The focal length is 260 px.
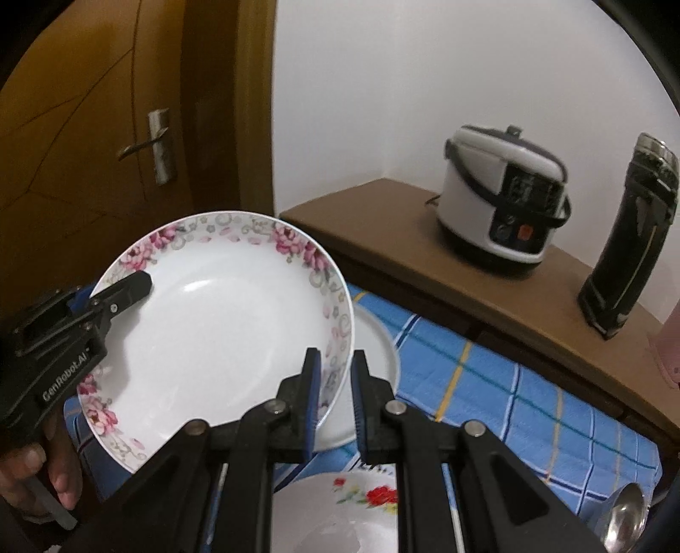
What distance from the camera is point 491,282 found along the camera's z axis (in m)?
0.328

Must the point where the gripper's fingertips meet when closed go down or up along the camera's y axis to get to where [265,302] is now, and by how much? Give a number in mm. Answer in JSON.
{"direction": "up", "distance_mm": 29}

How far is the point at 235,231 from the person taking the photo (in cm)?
17.7

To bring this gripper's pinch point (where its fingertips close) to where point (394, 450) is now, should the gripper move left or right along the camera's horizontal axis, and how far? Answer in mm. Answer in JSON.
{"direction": "right", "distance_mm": 17}

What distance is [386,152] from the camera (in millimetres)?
650

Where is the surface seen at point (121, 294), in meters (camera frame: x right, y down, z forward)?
(-0.131, 0.002, 0.123)

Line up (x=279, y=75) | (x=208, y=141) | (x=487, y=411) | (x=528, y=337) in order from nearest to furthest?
(x=487, y=411)
(x=528, y=337)
(x=279, y=75)
(x=208, y=141)

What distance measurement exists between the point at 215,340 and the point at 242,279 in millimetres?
47

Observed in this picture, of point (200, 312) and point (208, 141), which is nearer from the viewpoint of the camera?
point (200, 312)

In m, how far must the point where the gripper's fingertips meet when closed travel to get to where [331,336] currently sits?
0.017

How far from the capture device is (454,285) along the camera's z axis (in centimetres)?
31.9

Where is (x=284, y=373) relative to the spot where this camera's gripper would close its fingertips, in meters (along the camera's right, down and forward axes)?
(-0.028, 0.010, 0.011)

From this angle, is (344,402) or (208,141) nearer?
(344,402)

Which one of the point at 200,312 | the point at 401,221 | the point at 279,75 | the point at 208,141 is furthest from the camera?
the point at 401,221

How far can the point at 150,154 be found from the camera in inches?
14.27

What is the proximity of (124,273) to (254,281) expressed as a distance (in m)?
0.100

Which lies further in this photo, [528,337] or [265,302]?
[528,337]

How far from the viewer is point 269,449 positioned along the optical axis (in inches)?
2.44

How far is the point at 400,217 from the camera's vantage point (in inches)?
18.66

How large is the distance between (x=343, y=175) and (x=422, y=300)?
35.4 centimetres

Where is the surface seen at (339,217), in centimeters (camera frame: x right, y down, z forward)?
(1.5, -13.2, 45.7)

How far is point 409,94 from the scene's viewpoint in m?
0.523

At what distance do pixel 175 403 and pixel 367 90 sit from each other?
65.0cm

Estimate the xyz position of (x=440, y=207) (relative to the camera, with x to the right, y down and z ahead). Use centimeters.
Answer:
(18.4, -14.1, 39.5)

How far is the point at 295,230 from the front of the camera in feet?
0.546

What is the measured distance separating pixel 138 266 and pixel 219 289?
6.7cm

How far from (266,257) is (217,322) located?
0.056 meters
